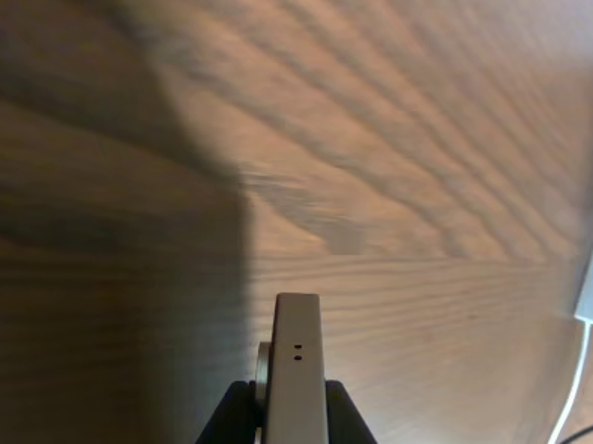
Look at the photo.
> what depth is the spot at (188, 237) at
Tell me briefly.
10.0 cm.
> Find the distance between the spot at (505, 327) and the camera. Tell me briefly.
The camera is 31.7 cm from the spot at (505, 327).
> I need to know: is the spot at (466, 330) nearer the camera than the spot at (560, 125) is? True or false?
True.
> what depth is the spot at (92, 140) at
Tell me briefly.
Somewhere near 8.0 cm.
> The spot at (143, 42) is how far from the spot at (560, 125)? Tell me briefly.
Looks like 29.3 cm.
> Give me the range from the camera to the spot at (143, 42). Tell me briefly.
It's about 8.3 cm away.
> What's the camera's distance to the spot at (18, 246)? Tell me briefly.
7.4 cm or so.
